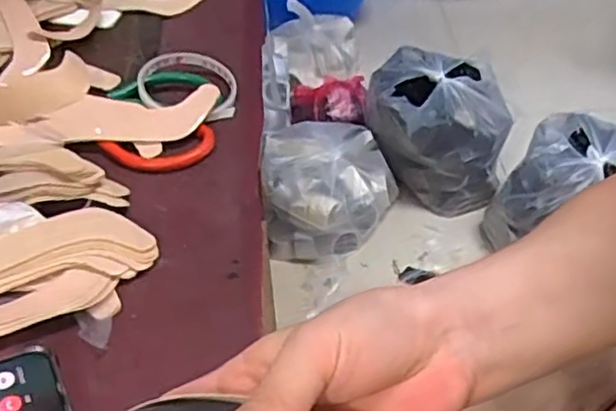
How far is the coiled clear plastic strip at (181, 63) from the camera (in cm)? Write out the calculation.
Edges: (138, 73), (237, 95)
True span: about 8.9 cm
Apparent span = sqrt((237 - 138)^2 + (95 - 73)^2) = 101 px
Focal length: about 660 px
Distance from the camera = focal length * true span / apparent span = 660 * 8.9 / 101 = 58.2 cm
